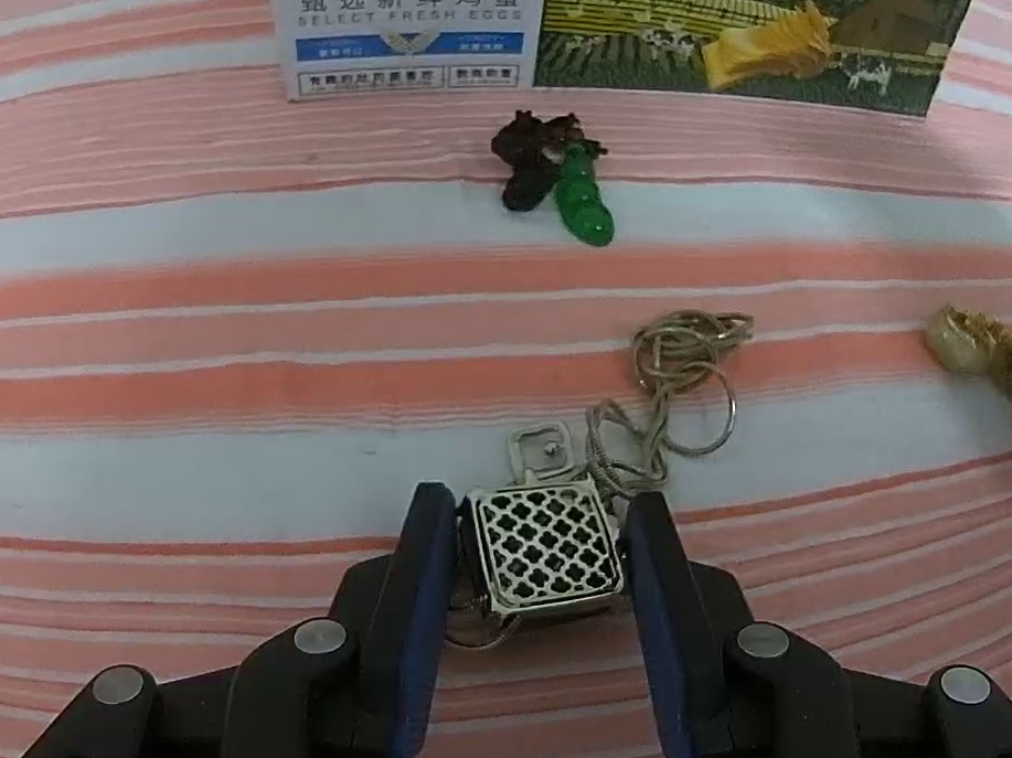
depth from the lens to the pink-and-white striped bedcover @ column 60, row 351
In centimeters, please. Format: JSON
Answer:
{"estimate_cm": 14.1}
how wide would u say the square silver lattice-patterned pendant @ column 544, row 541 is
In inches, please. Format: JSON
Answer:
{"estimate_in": 0.9}
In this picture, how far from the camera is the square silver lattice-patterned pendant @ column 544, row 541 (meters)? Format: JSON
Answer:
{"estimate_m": 0.114}
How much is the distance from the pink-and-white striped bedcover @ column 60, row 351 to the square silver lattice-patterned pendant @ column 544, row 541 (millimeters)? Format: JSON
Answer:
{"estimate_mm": 128}
